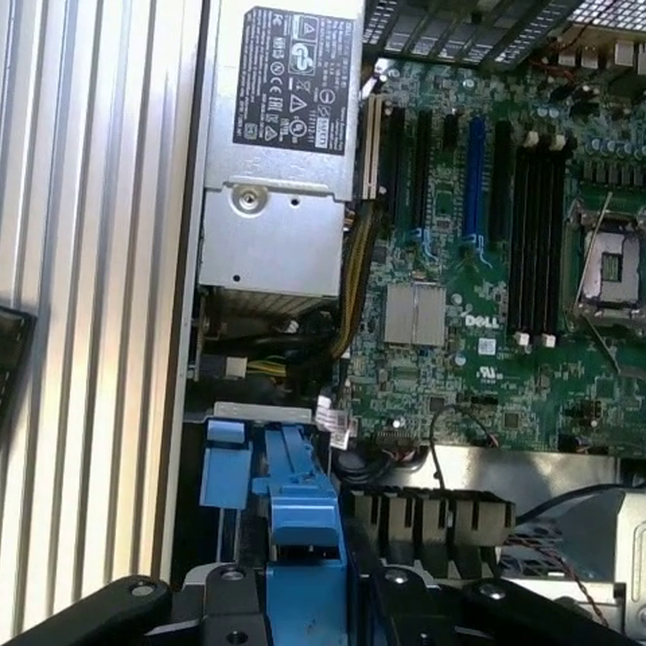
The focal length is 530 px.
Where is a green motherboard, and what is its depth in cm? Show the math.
Location: (594, 389)
Endpoints: (512, 447), (545, 74)
Apparent span = sqrt((545 - 512)^2 + (447 - 74)^2) = 374 px
Physical span ≈ 28.3 cm
Distance from the camera = focal length * physical span / apparent span = 530 * 28.3 / 374 = 40.1 cm
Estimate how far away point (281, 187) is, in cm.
23.2
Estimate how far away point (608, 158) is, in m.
0.401
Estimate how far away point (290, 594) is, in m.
0.112
